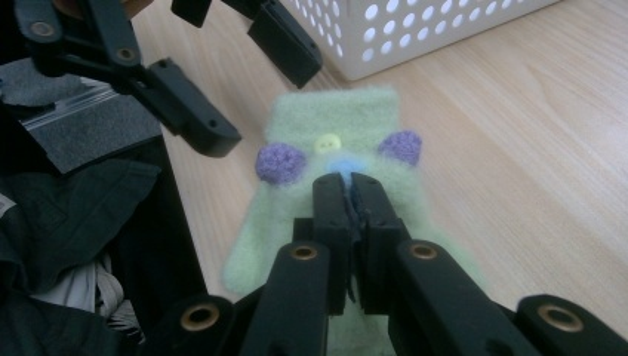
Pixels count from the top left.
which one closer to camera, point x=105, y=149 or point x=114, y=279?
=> point x=114, y=279
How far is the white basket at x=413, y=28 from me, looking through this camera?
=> 8.6 inches
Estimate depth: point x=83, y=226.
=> 10.6 inches
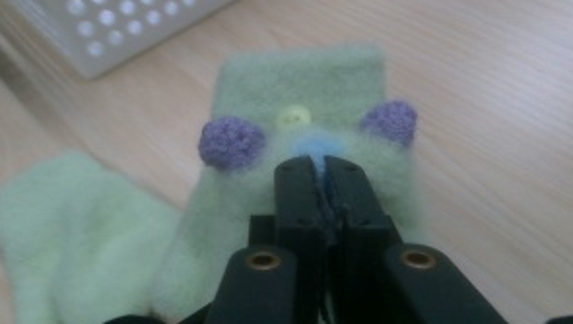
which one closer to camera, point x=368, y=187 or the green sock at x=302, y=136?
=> point x=368, y=187
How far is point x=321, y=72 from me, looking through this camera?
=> 5.7 inches
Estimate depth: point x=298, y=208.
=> 3.3 inches
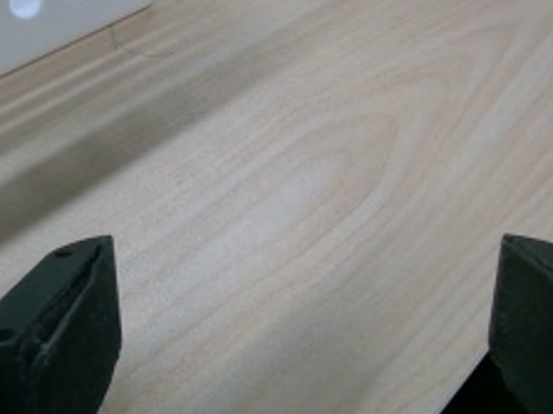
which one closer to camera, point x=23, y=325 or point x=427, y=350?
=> point x=23, y=325
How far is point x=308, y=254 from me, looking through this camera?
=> 5.3 inches
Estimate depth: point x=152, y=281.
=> 4.8 inches
